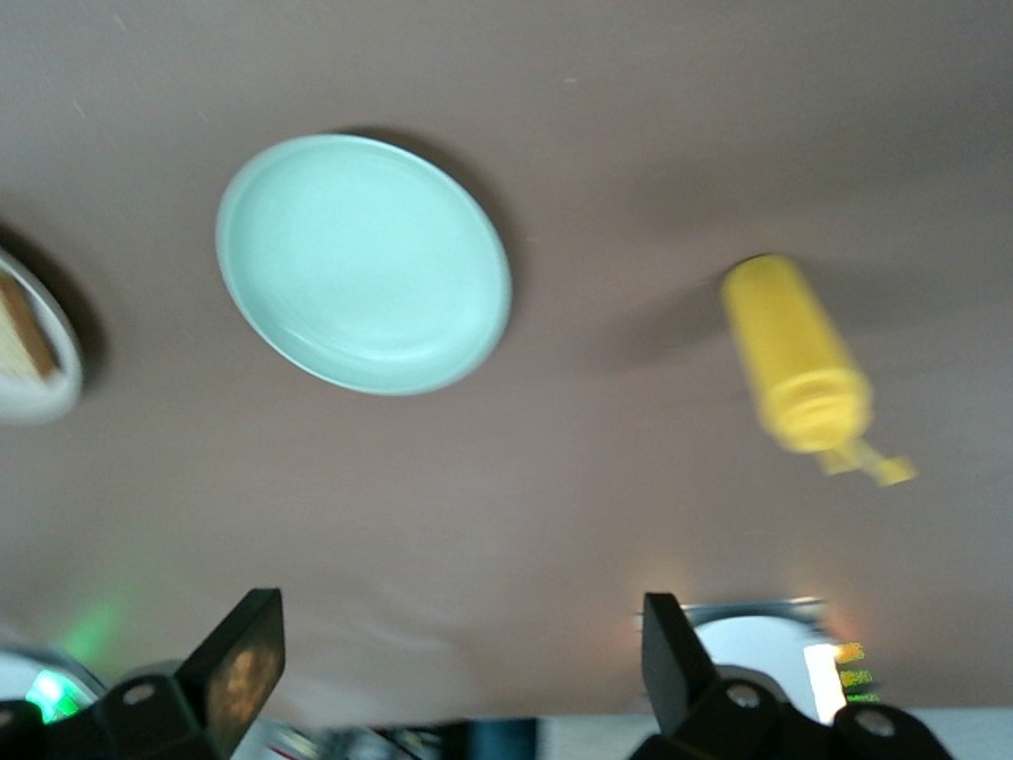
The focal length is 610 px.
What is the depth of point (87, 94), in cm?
38.6
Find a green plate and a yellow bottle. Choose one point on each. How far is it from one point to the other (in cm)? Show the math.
Green plate: at (364, 265), depth ≈ 44.0 cm
Yellow bottle: at (811, 388), depth ≈ 30.1 cm
Difference across the image ≈ 26.8 cm
Depth difference = 44.0 − 30.1 = 13.9 cm
Straight-line distance = √(difference across the image² + depth difference²) = √(26.8² + 13.9²) = 30.2 cm
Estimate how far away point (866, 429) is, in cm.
49.6
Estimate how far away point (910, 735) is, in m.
0.092
